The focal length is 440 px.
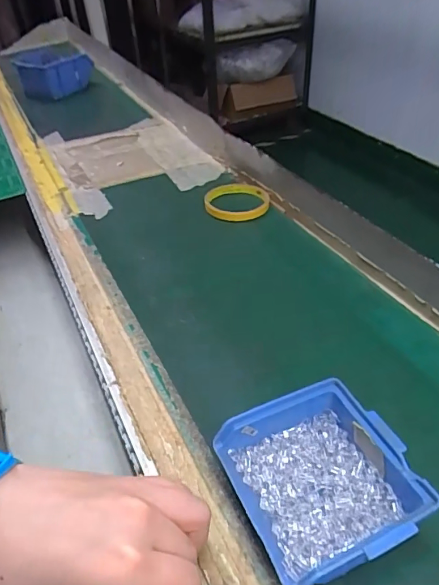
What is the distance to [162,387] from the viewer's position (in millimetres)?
358

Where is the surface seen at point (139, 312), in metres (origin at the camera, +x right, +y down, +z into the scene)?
(-0.079, 0.020, 0.436)

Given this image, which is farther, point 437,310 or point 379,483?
point 437,310

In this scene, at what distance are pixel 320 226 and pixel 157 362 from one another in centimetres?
26.0

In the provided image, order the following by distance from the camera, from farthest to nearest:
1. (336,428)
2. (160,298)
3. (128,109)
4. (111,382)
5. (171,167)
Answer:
(128,109) → (171,167) → (160,298) → (111,382) → (336,428)

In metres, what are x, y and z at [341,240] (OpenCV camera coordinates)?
(0.133, -0.056, 0.489)

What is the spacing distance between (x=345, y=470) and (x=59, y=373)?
1.264ft

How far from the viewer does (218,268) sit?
0.493m

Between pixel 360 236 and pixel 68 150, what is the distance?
0.574 meters

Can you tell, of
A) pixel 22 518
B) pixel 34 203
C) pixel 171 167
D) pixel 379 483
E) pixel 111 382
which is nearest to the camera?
pixel 22 518

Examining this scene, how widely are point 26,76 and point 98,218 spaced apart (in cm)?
72.9

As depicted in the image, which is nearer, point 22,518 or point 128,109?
point 22,518

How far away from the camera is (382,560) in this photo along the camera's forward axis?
251 millimetres

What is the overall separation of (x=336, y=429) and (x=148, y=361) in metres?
0.168

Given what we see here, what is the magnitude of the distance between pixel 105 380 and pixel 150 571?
0.694ft

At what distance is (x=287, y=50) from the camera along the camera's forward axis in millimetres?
2466

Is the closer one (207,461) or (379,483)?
(379,483)

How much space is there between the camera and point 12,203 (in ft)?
2.800

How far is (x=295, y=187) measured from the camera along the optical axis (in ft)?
1.812

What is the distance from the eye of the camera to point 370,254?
0.452m

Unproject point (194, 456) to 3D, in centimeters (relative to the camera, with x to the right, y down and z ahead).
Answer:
(-1.8, 11.7, 30.9)

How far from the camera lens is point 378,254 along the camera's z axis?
435 mm

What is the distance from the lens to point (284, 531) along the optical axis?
251 millimetres
